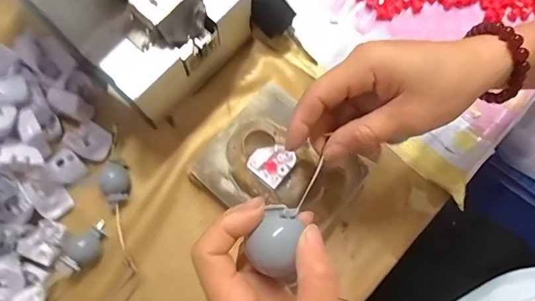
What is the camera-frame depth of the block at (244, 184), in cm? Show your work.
Edges: (213, 139), (329, 235)
True span across the line of sight ~ 12.6 cm
Apparent span = sqrt((329 - 213)**2 + (235 - 139)**2) = 151 px
Focal length ~ 390 px
Distance from the camera = focal length * true span / apparent span = 390 * 12.6 / 151 = 32.5 cm
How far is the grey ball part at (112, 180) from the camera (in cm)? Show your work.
Edges: (113, 161), (113, 205)
True span across the line of sight ~ 3.6 cm
Apparent span = 205 - 161 = 44 px
Distance from the camera = focal length * true span / apparent span = 390 * 3.6 / 44 = 31.9 cm
